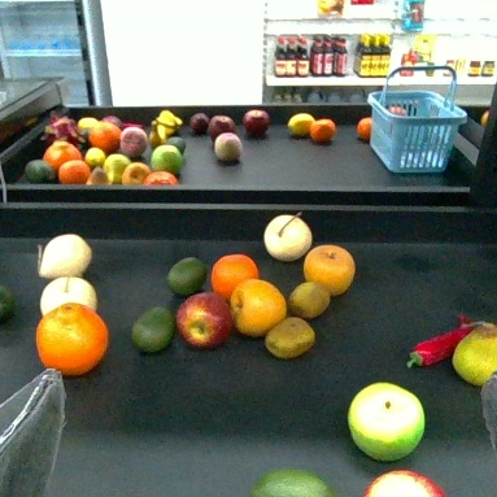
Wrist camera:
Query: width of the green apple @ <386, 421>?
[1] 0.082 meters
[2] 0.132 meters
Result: [1]
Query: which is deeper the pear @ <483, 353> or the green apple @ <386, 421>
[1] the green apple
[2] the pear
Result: [2]
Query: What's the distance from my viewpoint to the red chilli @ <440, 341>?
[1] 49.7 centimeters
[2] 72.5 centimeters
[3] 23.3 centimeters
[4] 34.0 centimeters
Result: [2]
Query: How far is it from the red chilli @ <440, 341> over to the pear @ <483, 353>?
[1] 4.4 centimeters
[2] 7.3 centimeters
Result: [2]
